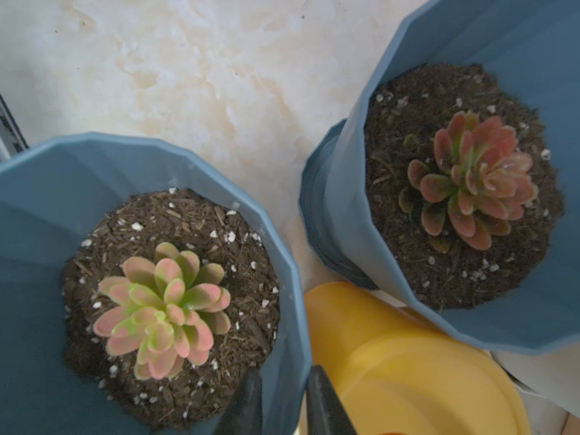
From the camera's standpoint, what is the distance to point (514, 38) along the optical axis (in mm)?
123

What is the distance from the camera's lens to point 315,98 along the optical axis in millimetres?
224

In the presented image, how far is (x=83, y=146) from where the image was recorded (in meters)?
0.095

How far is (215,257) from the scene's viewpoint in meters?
0.136

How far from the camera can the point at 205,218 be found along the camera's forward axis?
0.139 metres

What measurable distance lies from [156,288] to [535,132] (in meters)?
0.217

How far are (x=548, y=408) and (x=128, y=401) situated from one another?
352mm

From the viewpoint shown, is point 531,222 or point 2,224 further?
point 531,222

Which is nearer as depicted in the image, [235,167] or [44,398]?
[44,398]

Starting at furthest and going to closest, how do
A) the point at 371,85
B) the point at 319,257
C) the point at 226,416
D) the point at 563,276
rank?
the point at 319,257
the point at 563,276
the point at 371,85
the point at 226,416

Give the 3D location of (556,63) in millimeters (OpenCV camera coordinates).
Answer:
(127, -68, 123)

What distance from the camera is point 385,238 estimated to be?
0.126 meters

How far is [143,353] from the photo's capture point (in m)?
0.112

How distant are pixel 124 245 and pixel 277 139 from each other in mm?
141

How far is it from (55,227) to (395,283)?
0.552ft

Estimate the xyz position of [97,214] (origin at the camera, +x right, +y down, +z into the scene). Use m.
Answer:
(-0.108, -0.002, 0.134)

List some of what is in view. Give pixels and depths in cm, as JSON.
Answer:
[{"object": "pink-green succulent", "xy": [160, 313], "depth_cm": 11.6}, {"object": "yellow watering can", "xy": [412, 362], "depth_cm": 9.8}, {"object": "redder succulent", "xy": [476, 180], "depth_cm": 11.6}]

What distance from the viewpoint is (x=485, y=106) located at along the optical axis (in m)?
0.138
